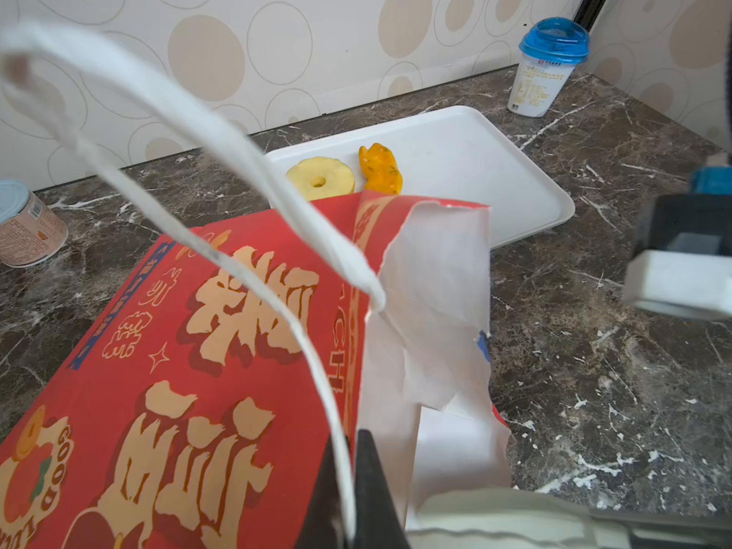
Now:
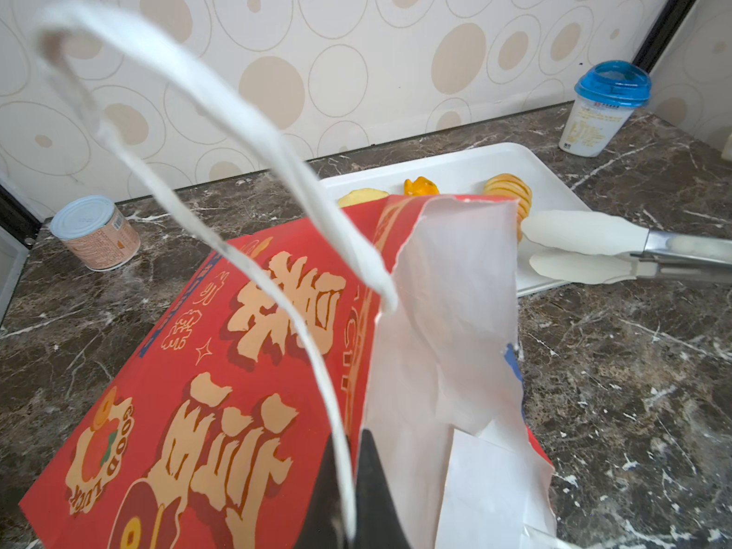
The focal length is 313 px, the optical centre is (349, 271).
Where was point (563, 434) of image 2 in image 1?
[520, 383]
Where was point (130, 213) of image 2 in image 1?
[53, 200]
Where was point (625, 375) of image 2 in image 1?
[575, 321]
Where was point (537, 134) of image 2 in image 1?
[486, 97]
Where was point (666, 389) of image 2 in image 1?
[610, 331]
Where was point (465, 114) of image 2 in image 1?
[416, 79]
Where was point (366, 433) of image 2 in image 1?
on the gripper
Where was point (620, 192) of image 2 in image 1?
[565, 149]
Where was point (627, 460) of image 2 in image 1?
[578, 399]
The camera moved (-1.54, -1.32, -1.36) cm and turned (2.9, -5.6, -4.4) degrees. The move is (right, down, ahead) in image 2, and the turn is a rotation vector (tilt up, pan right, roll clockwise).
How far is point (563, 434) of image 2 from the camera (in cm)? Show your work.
Same point in image 1: (520, 383)
Lens distortion: small, but non-square pixels can throw off triangulation
Depth by eye: about 29.2 cm
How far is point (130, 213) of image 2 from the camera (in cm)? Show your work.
Same point in image 1: (53, 200)
Lens distortion: small
Corrected for the turn = (53, 200) rotated by (-2.9, 5.6, 4.4) degrees = (114, 202)
Shift in x = 114 - 130 = -16 px
Pixels from centre = 114 - 349 = -235 px
Depth = (focal length * move right - pixels from centre * move ahead) / shift = (313 * (-1.54) - (-235) * (-1.36)) / (-16) = (-482.02 - 319.6) / (-16) = -801.62 / (-16) = 50.1 cm
